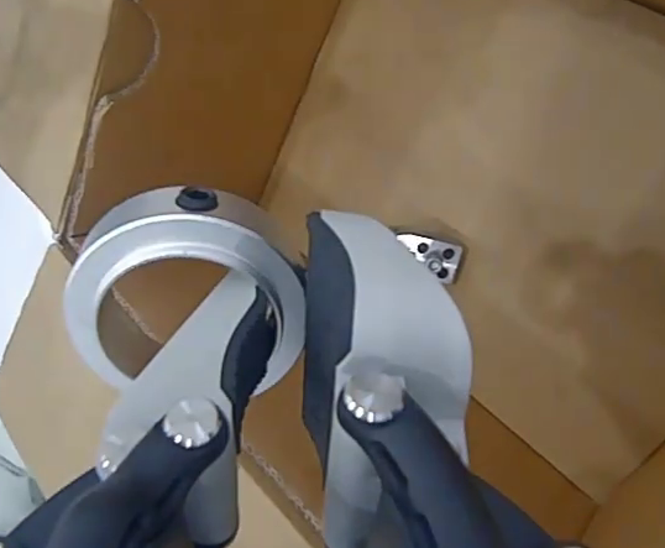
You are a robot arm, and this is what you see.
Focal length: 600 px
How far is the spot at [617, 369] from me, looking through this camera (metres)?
~0.304 m
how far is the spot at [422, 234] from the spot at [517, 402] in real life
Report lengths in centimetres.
~11.2 cm
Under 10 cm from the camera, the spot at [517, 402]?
no
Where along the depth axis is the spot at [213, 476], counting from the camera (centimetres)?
~8.2 cm
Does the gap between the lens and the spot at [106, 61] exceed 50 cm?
no
